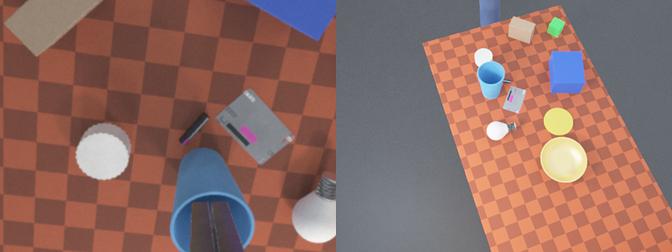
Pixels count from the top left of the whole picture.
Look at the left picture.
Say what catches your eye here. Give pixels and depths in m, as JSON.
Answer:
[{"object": "cap", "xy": [104, 151], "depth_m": 0.442}, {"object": "bulb", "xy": [319, 210], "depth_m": 0.455}, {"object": "battery", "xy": [194, 128], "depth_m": 0.452}, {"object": "cup", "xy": [206, 180], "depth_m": 0.386}, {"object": "card", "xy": [254, 126], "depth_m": 0.461}]

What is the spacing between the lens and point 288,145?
0.472m

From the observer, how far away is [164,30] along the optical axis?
0.418 metres

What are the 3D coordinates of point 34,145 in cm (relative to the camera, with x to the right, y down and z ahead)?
(-15.6, 2.3, 47.1)

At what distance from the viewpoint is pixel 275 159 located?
47.9 cm

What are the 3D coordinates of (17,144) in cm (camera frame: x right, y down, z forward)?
(-17.5, 2.1, 47.0)

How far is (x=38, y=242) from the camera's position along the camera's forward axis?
1.721 ft

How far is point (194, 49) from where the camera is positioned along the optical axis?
0.427m

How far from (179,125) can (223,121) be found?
5.2 centimetres

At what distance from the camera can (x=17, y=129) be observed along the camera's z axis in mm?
463

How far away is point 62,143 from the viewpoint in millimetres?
470

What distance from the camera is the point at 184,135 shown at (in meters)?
0.458
